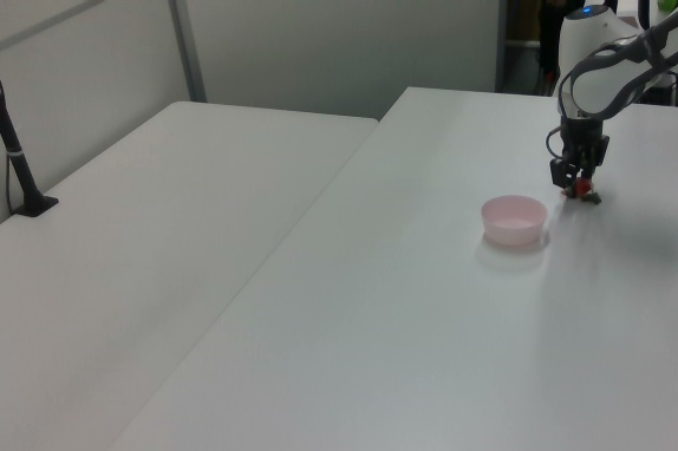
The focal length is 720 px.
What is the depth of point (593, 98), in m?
1.116
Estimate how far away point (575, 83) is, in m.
1.131
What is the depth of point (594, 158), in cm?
136.5
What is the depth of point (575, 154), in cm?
133.2
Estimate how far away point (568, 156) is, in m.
1.327
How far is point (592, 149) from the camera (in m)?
1.342
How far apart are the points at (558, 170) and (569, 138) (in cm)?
6.2
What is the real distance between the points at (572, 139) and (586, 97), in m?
0.189
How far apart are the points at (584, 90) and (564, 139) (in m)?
0.208
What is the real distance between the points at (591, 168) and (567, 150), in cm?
8.4
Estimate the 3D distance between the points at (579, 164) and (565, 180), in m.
0.038
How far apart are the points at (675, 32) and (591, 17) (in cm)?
19.2
